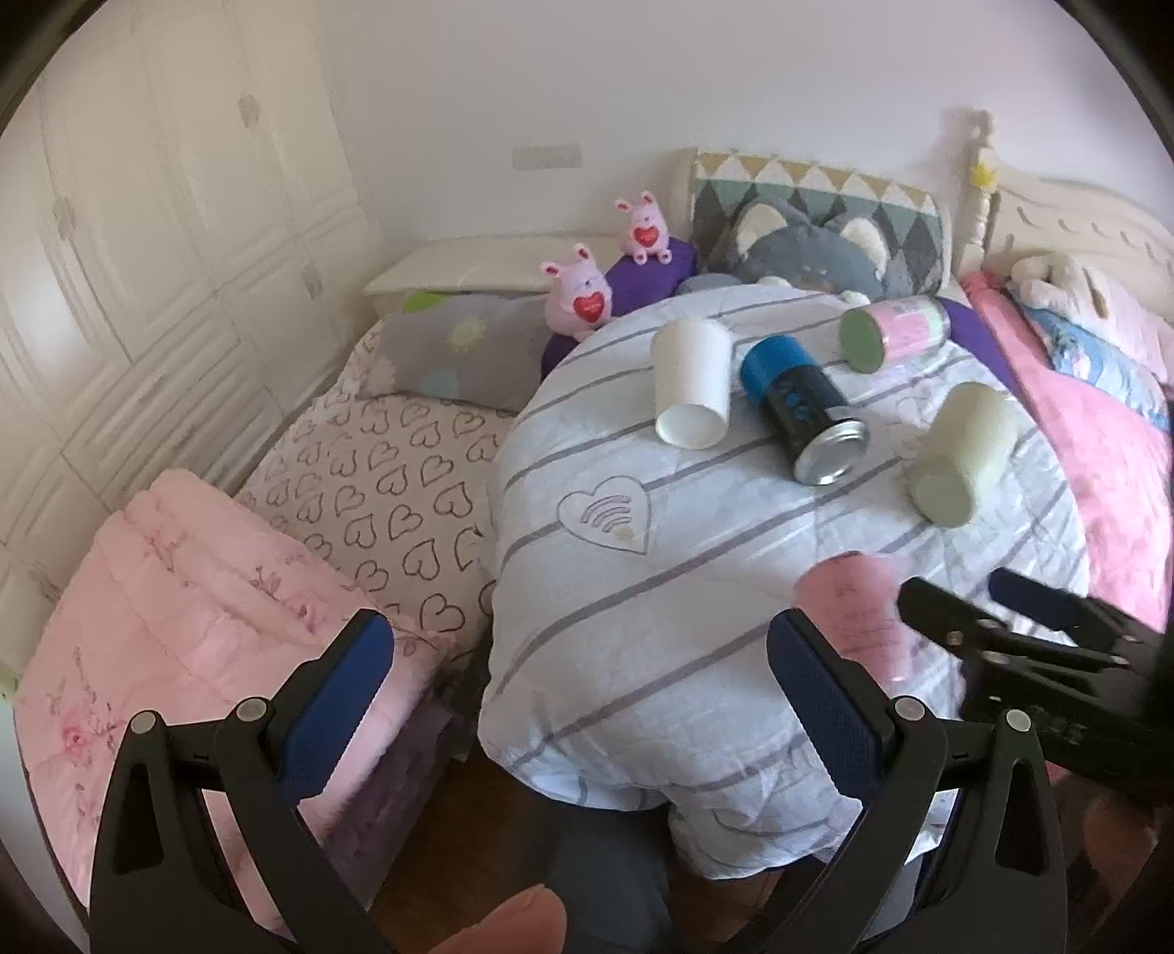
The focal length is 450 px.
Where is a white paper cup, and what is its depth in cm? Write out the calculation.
Location: (690, 349)
Endpoints: (654, 381), (730, 385)
Span in pixels = √((730 - 654)² + (385 - 381)²) = 76 px
True span ≈ 5.7 cm
Depth = focal length × true span / span in pixels = 450 × 5.7 / 76 = 33.8 cm
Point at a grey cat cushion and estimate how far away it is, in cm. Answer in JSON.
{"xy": [841, 256], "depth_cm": 76.0}
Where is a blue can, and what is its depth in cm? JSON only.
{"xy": [813, 419], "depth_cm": 27.0}
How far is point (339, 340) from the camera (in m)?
1.703
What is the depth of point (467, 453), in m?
0.990
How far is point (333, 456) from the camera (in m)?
1.067
